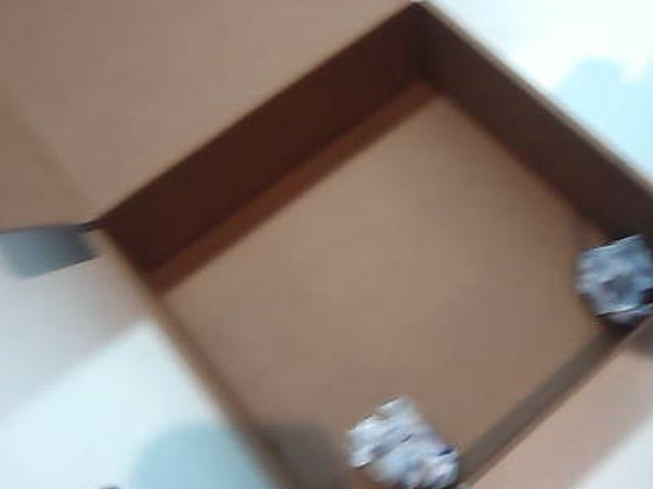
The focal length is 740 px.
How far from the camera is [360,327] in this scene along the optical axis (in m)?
0.36

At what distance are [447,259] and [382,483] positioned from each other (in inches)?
4.43

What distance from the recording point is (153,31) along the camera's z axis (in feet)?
1.21

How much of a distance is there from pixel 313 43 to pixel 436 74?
80mm

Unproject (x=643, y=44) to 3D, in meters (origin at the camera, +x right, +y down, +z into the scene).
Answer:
(0.181, -0.114, 0.414)

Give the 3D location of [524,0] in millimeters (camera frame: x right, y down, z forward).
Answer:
(118, -146, 436)

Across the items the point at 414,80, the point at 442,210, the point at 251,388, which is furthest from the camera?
the point at 414,80

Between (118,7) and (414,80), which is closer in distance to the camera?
(118,7)

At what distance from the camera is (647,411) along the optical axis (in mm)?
335

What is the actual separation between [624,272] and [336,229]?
0.14 meters

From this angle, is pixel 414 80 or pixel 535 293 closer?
pixel 535 293

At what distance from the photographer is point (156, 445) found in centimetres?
35.6

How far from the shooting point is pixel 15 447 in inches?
14.36

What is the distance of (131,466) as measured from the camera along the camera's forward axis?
354 millimetres

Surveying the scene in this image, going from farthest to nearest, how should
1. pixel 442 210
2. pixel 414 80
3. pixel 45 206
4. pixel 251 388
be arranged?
pixel 414 80 > pixel 442 210 > pixel 251 388 > pixel 45 206

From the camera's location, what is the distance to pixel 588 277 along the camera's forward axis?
345 mm

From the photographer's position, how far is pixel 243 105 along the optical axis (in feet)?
1.16

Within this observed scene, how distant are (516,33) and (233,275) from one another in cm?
21.6

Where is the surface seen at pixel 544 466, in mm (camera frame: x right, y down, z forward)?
(97, 99, 331)

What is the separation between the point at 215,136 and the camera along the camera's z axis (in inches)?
13.78

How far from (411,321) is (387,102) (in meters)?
0.13

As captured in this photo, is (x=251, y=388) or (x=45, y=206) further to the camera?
(x=251, y=388)

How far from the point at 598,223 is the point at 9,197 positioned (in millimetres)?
275
